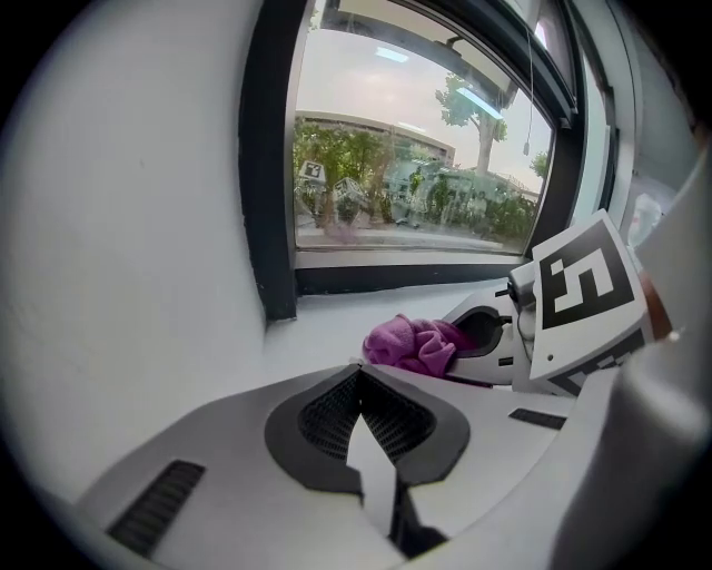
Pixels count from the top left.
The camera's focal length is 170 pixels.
- When you look at this photo, can you tell me which of the two, the point at (275, 214) or the point at (348, 345), is positioned farther away from the camera that took it?
A) the point at (275, 214)
B) the point at (348, 345)
- B
- Not the pixel distance, the real one: how far is the point at (443, 307) from the point at (334, 320)?
A) 20 centimetres
B) 2 centimetres
C) 10 centimetres
D) 5 centimetres
- A
- Depth to the point at (497, 338), please.
A) 16 centimetres
B) 8 centimetres
C) 6 centimetres
D) 11 centimetres
- D
- Find the depth of the point at (443, 307).
A) 28 centimetres
B) 19 centimetres
- A
- Tell me the distance from the camera to the point at (334, 320).
A) 48 centimetres
B) 33 centimetres
C) 16 centimetres
D) 23 centimetres
- D
- Let me check the distance from the point at (243, 274) to the point at (348, 345).
A) 14 centimetres
B) 7 centimetres
C) 2 centimetres
D) 4 centimetres
- A
- What is the direct line distance between the point at (307, 298) and the point at (275, 214)?
A) 9 centimetres
B) 15 centimetres
C) 6 centimetres
D) 23 centimetres
- B
